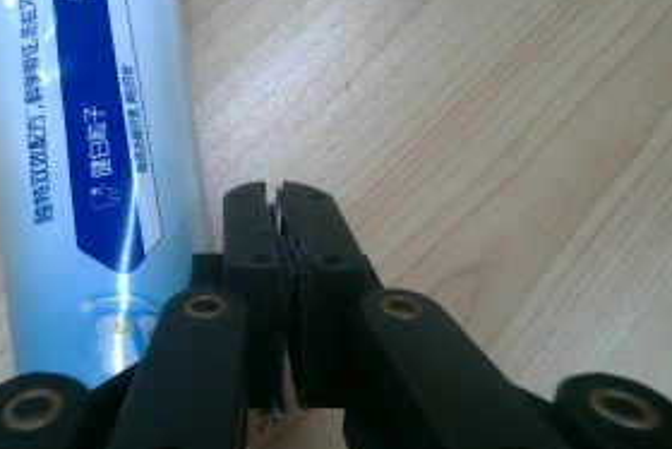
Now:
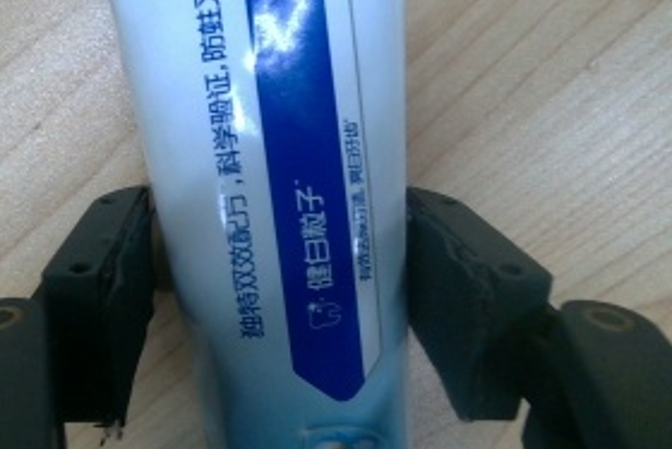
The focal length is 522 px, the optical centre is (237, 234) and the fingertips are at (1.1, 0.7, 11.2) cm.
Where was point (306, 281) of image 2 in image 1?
[90, 171]
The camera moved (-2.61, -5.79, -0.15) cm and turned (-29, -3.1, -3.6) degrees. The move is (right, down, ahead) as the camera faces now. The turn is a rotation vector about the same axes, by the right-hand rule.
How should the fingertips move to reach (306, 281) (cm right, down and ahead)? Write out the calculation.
Match in image 1: (90, 171)
Lens distortion: small
Corrected for the turn = (90, 171) rotated by (29, 3.1, 3.6) degrees = (106, -151)
Parallax in y = -151 − 281 = -432 px
Pixels from centre = -151 − 234 = -385 px
Depth = (focal length × move down − pixels from centre × move ahead) / parallax = (522 × (-5.79) − (-385) × (-0.15)) / (-432) = (-3022.38 − 57.75) / (-432) = -3080.13 / (-432) = 7.1 cm
Right of the camera = (x − centre x) × depth / focal length = (306 − 237) × 7.1 / 522 = 0.9 cm
Down from the camera = (y − centre y) × depth / focal length = (281 − 234) × 7.1 / 522 = 0.6 cm
From the fingertips = (right, down, depth) − fingertips = (0.9, 0.6, 7.1) − (1.1, 0.7, 11.2) = (-0.2, -0.1, -4.1) cm
If I closed now, would that point be between the fingertips? maybe
